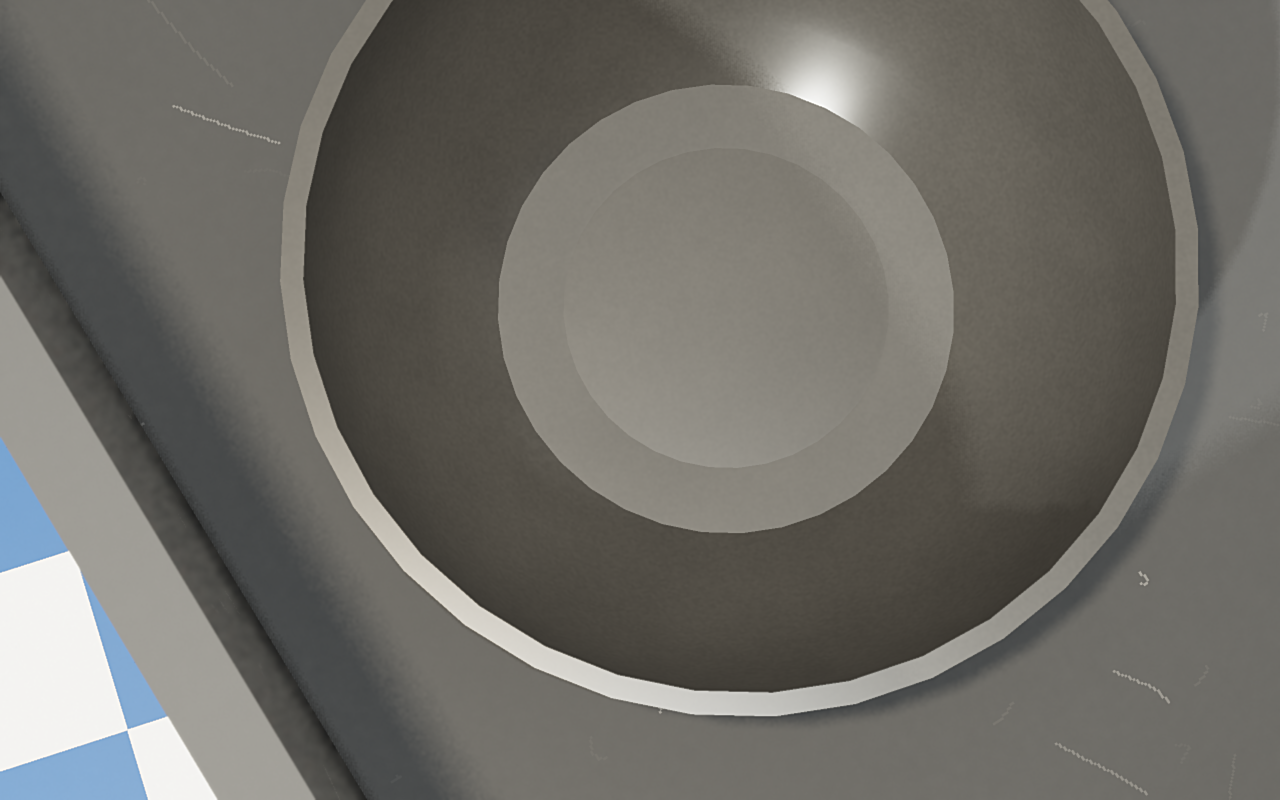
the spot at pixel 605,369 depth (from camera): 16.9 inches
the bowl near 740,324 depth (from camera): 17.0 inches
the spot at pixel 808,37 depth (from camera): 17.1 inches
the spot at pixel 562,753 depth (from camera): 16.8 inches
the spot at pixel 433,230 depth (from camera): 16.7 inches
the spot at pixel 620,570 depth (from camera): 16.5 inches
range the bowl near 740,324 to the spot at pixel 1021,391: 1.6 inches
